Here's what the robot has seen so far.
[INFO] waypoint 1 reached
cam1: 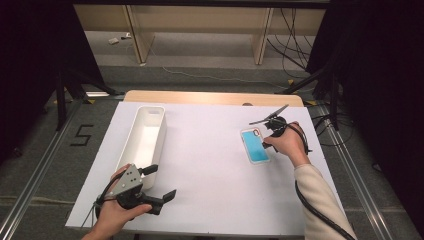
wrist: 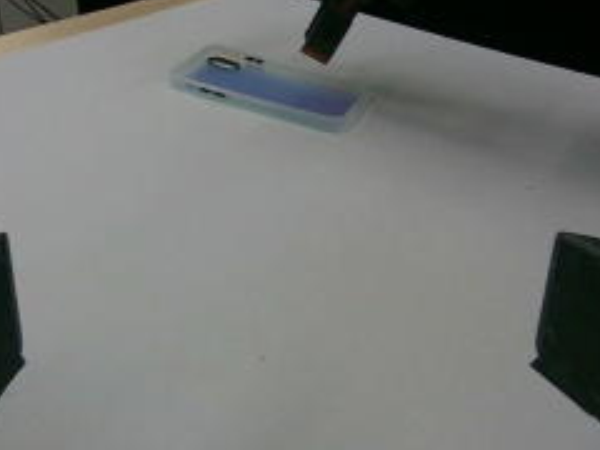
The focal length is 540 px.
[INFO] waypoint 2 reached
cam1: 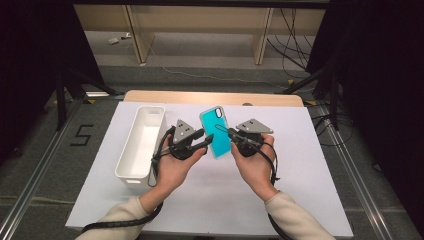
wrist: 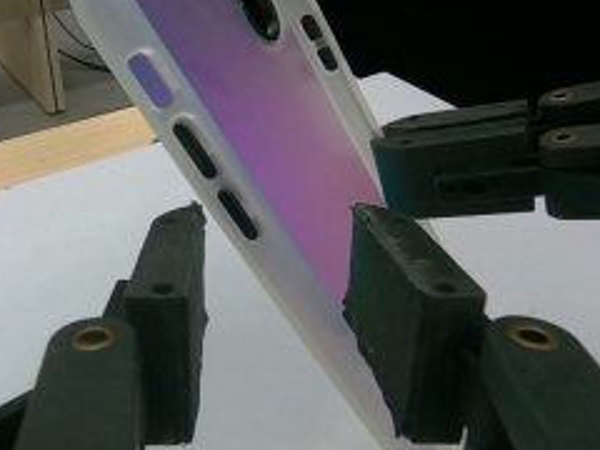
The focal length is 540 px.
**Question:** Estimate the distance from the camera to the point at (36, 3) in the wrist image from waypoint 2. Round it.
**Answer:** The depth is 151 cm.

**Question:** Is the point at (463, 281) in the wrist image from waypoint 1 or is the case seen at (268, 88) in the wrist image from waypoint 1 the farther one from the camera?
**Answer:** My answer is the case seen at (268, 88) in the wrist image from waypoint 1.

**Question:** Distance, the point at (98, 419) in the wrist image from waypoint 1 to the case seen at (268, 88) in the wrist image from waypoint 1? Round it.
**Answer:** Estimated: 31 cm.

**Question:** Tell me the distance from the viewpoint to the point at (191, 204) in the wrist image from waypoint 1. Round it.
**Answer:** It's roughly 31 cm from the lens.

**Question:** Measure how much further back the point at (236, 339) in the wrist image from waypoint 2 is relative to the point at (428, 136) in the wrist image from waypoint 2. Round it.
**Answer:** Around 15 cm, I think.

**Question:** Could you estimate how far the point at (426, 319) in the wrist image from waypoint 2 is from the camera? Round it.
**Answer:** About 7 cm from the camera.

